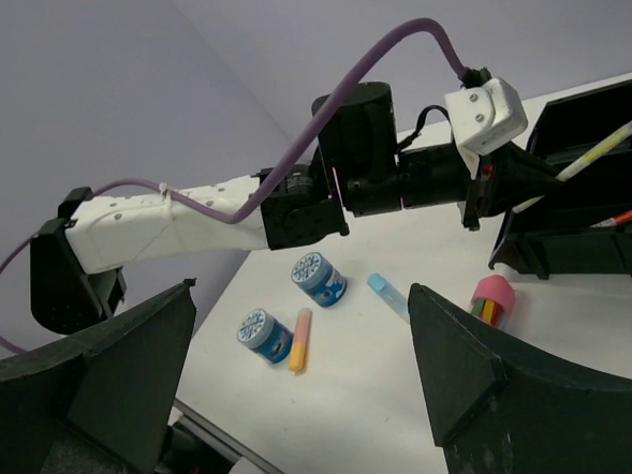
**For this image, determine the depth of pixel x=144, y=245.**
38.5 cm

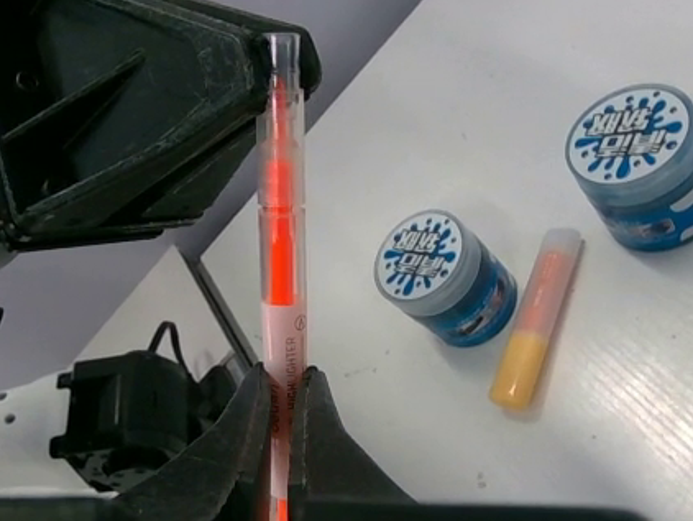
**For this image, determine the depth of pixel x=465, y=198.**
48.2 cm

